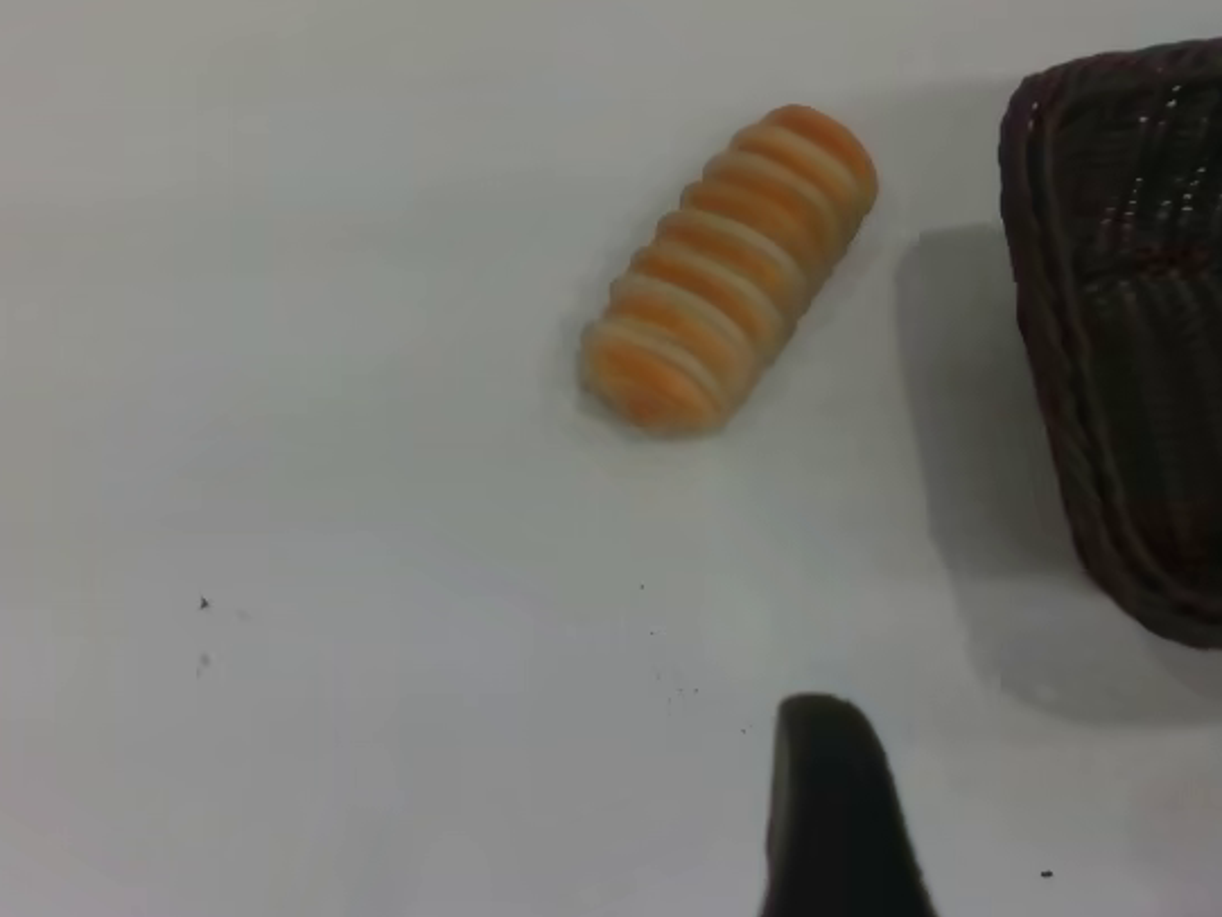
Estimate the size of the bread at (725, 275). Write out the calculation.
Real size ≈ 14.2 cm
Edges: (624, 418), (835, 122)
Apparent size = √((835 - 624)² + (418 - 122)²) = 364 px
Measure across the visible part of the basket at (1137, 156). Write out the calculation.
Real size ≈ 18.9 cm
Edges: (1140, 53), (1140, 622)
Apparent size = 622 - 53 = 569 px
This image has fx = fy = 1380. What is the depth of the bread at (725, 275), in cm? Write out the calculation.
Distance = focal length × real size / apparent size = 1380 × 14.2 / 364 = 53.8 cm
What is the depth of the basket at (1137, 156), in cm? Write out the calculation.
Distance = focal length × real size / apparent size = 1380 × 18.9 / 569 = 45.8 cm
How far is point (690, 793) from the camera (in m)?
0.469
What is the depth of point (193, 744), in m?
0.471
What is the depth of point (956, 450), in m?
0.523
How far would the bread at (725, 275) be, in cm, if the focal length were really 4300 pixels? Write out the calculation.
Distance = focal length × real size / apparent size = 4300 × 14.2 / 364 = 167.7 cm
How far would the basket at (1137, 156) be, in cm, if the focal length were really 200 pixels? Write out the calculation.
Distance = focal length × real size / apparent size = 200 × 18.9 / 569 = 6.6 cm
